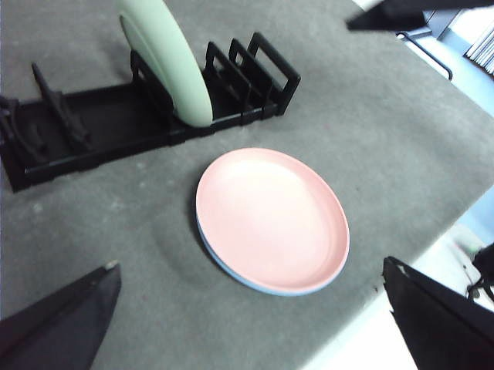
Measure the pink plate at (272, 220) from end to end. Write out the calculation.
True size ≈ 20.0 cm
Endpoints: (206, 169), (337, 274)
Apparent size = √((337 − 206)² + (274 − 169)²) = 168 px
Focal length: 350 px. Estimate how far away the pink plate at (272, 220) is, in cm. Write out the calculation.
Depth = focal length × true size / apparent size = 350 × 20.0 / 168 = 41.7 cm
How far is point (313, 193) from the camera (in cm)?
49.4
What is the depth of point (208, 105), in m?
0.402
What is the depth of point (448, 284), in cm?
48.7
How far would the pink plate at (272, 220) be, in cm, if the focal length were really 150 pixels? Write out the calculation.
Depth = focal length × true size / apparent size = 150 × 20.0 / 168 = 17.9 cm
